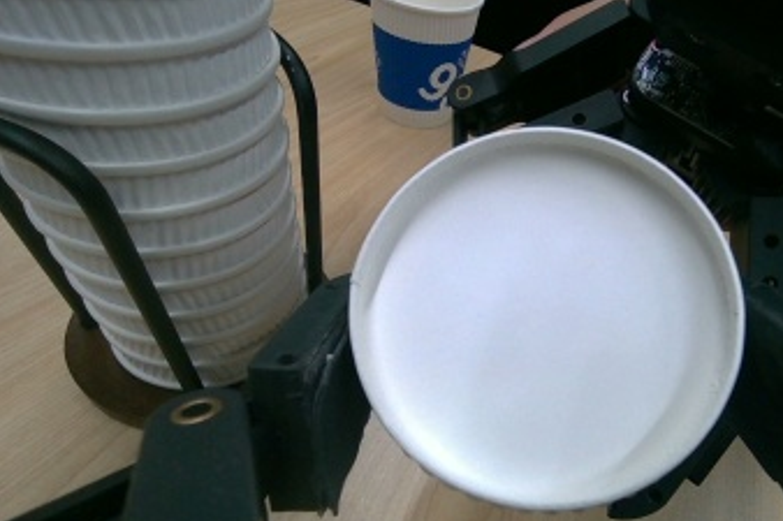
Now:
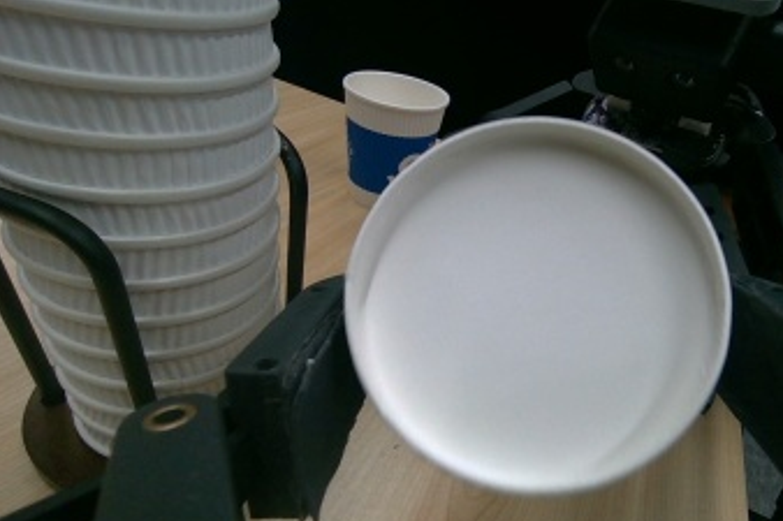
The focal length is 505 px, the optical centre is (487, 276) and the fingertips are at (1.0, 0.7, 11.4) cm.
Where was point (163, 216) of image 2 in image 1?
[149, 139]
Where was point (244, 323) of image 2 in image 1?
[257, 252]
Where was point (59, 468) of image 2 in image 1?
[101, 389]
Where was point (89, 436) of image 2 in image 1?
[125, 361]
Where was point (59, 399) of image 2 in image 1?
[93, 324]
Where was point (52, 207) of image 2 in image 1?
[28, 131]
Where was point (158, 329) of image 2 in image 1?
[166, 260]
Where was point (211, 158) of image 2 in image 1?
[194, 70]
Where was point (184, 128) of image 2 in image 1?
[155, 35]
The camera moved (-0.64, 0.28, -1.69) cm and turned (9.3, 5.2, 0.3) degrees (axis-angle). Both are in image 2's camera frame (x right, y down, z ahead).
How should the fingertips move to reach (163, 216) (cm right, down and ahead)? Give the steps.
Match in image 1: (149, 139)
Lens distortion: small
With the camera's turn undone = (149, 139) rotated by (-9.3, -5.2, -0.3) degrees = (90, 220)
Shift in x = 90 - 163 = -73 px
Pixels from centre = 90 - 487 = -397 px
Depth = (focal length * move right - pixels from centre * move ahead) / shift = (505 * (-0.64) - (-397) * (-1.69)) / (-73) = (-323.2 - 670.93) / (-73) = -994.13 / (-73) = 13.6 cm
Right of the camera = (x - centre x) * depth / focal length = (163 - 487) * 13.6 / 505 = -8.7 cm
Down from the camera = (y - centre y) * depth / focal length = (216 - 276) * 13.6 / 505 = -1.6 cm
From the fingertips = (right, down, depth) - fingertips = (-8.7, -1.6, 13.6) - (1.0, 0.7, 11.4) = (-9.7, -2.3, 2.2) cm
Between the fingers? no
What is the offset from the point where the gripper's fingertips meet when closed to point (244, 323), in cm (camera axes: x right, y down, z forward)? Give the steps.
Match in image 1: (257, 252)
Lens distortion: small
With the camera's turn undone = (257, 252) rotated by (-9.3, -5.2, -0.3) degrees = (198, 337)
Shift in x = 198 - 244 = -46 px
Pixels from centre = 198 - 487 = -289 px
Depth = (focal length * move right - pixels from centre * move ahead) / shift = (505 * (-0.64) - (-289) * (-1.69)) / (-46) = (-323.2 - 488.41) / (-46) = -811.61 / (-46) = 17.6 cm
Right of the camera = (x - centre x) * depth / focal length = (244 - 487) * 17.6 / 505 = -8.5 cm
Down from the camera = (y - centre y) * depth / focal length = (323 - 276) * 17.6 / 505 = 1.6 cm
From the fingertips = (right, down, depth) - fingertips = (-8.5, 1.6, 17.6) - (1.0, 0.7, 11.4) = (-9.5, 0.9, 6.2) cm
Between the fingers? no
